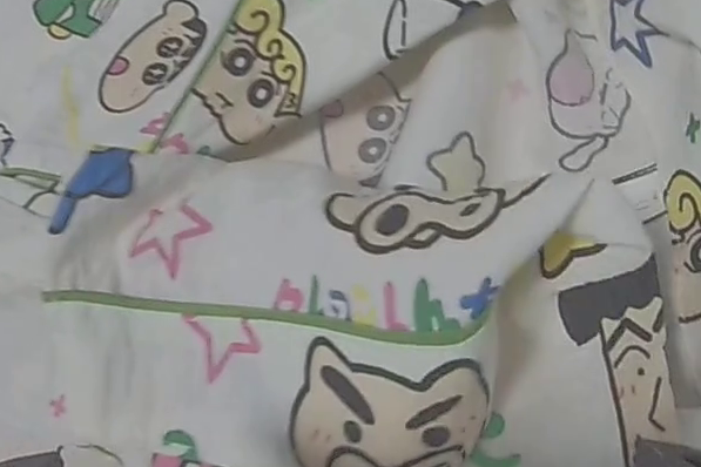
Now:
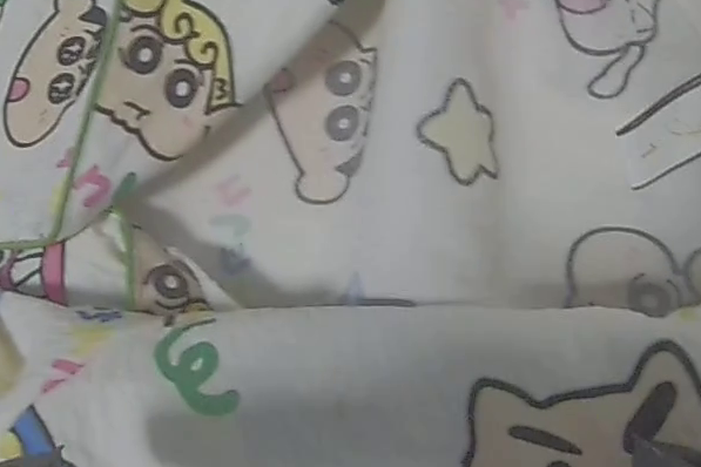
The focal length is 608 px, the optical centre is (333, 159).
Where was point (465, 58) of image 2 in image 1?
[474, 119]
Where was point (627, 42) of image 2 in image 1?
[595, 133]
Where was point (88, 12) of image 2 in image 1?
[190, 21]
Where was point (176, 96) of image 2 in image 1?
[255, 98]
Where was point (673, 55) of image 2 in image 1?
[628, 150]
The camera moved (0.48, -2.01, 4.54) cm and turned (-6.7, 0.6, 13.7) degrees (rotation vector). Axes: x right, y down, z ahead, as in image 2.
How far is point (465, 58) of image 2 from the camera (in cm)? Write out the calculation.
Same point in image 1: (474, 119)
Lens distortion: small
With the camera's turn undone = (474, 119) rotated by (6.7, -0.6, -13.7) degrees = (448, 15)
Disparity in y = 15 − 58 = -43 px
Pixels from centre = 15 − 159 = -144 px
Depth = (focal length × move down − pixels from centre × move ahead) ÷ disparity = (608 × (-2.01) − (-144) × 4.54) ÷ (-43) = (-1222.08 − (-653.76)) ÷ (-43) = -568.32 ÷ (-43) = 13.2 cm
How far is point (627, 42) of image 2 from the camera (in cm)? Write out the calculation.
Same point in image 1: (595, 133)
Lens distortion: too large to triangulate
Estimated depth ≈ 12.7 cm
